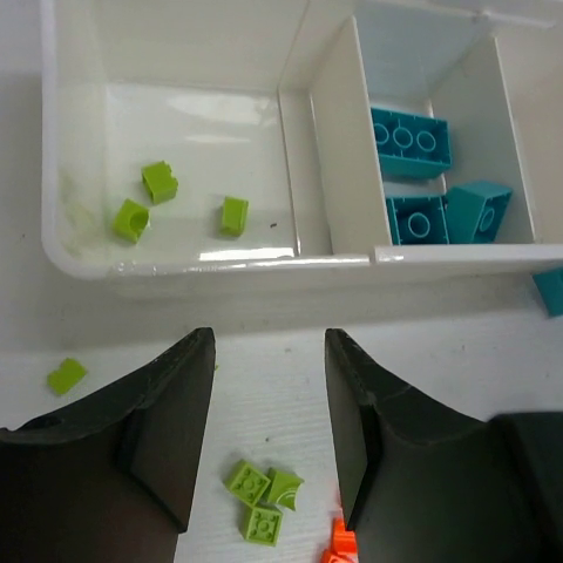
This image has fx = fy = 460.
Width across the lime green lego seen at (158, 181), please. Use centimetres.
It measures about 1.4 cm.
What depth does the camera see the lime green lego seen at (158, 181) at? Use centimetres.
23.5 cm, roughly.
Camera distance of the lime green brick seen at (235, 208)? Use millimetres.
The camera is 246 mm from the lime green brick seen at (235, 208).
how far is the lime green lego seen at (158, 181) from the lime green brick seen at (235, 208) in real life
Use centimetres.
I get 4.1 cm.
